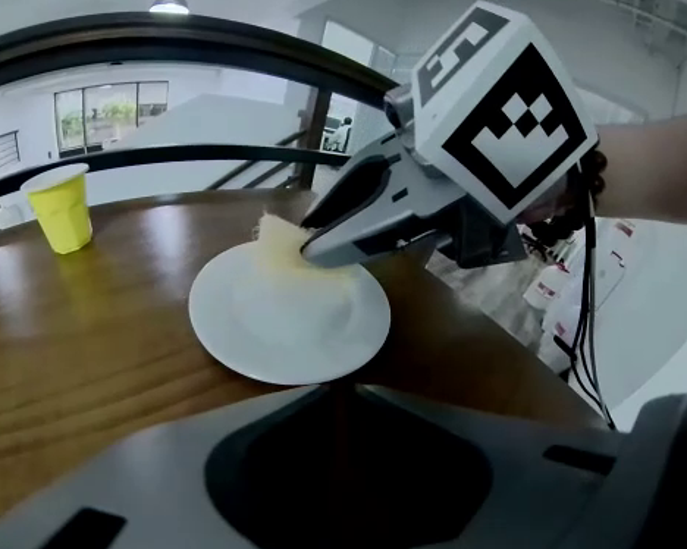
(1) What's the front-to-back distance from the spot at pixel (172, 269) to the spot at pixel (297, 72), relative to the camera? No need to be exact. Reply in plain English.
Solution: Looks like 187 mm.
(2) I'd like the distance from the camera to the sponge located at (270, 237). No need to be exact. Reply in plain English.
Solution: It's about 182 mm away.
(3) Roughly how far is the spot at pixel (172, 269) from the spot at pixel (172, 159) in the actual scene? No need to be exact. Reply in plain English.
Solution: They're about 312 mm apart.
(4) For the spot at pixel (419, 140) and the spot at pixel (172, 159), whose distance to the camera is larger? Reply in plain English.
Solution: Farther: the spot at pixel (172, 159)
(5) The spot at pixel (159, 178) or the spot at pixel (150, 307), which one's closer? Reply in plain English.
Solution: That's the spot at pixel (150, 307).
